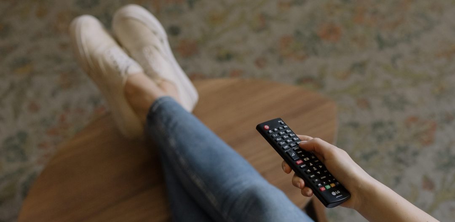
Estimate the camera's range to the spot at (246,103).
~121.5 cm
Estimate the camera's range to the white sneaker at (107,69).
~124.1 cm
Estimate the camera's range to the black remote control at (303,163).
~84.5 cm
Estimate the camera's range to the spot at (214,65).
~165.7 cm
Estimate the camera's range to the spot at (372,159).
~142.2 cm
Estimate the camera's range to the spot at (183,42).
~170.7 cm
